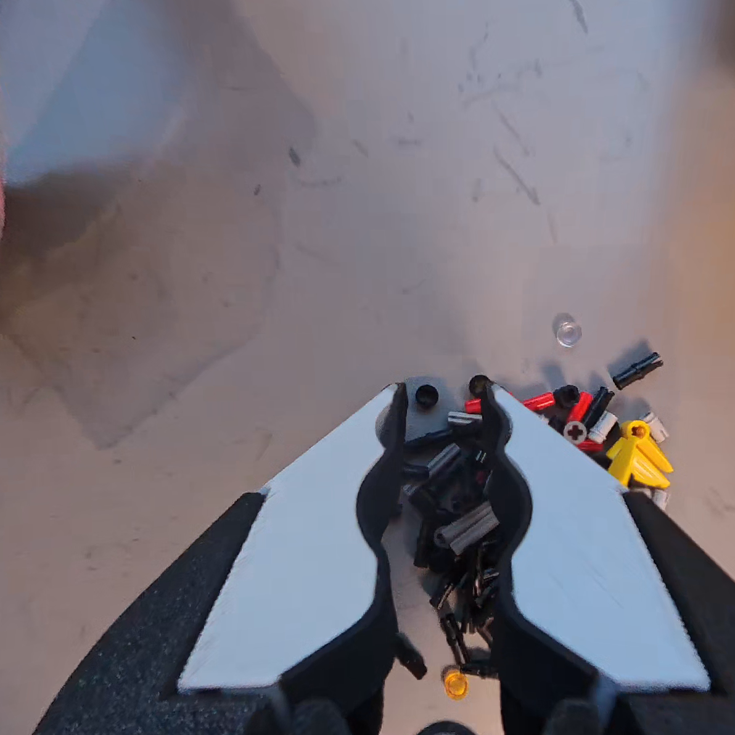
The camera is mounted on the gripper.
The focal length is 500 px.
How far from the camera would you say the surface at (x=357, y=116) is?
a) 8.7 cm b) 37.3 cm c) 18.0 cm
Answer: c) 18.0 cm
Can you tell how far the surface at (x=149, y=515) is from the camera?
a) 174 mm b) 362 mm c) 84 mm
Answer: a) 174 mm
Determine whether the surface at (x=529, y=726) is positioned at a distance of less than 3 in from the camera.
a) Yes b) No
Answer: b) No
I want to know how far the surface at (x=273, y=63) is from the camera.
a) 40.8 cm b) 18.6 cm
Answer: b) 18.6 cm
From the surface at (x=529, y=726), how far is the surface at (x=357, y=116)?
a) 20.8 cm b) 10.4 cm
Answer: a) 20.8 cm
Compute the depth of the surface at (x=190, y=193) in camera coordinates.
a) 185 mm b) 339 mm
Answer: a) 185 mm
